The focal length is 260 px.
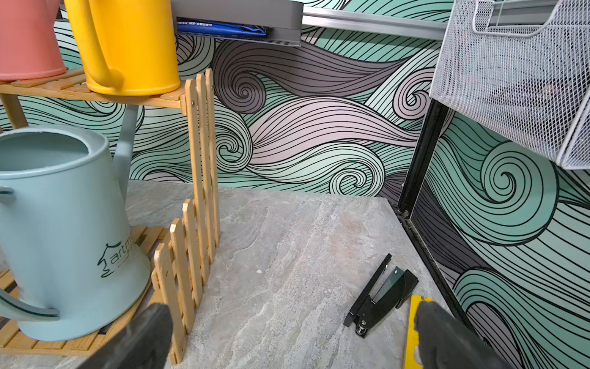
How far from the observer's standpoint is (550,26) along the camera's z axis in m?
0.27

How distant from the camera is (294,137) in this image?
0.63 metres

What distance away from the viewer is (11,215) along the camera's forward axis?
229 mm

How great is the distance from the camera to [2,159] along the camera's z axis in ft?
0.84

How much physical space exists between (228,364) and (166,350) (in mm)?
265

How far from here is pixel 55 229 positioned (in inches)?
9.80

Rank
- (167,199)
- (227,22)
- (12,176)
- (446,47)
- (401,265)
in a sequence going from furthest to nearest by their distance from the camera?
1. (167,199)
2. (401,265)
3. (446,47)
4. (227,22)
5. (12,176)

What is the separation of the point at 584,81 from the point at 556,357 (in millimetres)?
322

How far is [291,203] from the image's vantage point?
606 mm

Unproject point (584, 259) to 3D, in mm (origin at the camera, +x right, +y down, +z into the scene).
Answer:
(344, 82, 318)

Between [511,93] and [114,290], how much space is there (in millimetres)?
534

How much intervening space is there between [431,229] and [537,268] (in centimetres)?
23.3

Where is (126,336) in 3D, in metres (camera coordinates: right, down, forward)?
(-0.052, 0.044, 0.080)

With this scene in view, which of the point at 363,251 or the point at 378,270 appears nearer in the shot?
the point at 378,270

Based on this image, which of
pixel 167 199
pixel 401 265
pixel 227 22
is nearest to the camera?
pixel 227 22

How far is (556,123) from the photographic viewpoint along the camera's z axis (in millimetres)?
264

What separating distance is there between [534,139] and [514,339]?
11.62 inches

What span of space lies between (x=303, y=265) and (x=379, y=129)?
0.36m

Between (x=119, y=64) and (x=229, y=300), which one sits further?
(x=229, y=300)

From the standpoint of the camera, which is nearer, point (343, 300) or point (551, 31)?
point (551, 31)

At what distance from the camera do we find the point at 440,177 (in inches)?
22.92

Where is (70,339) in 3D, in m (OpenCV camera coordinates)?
(-0.269, 0.172, 0.307)

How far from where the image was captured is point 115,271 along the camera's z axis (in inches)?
12.27
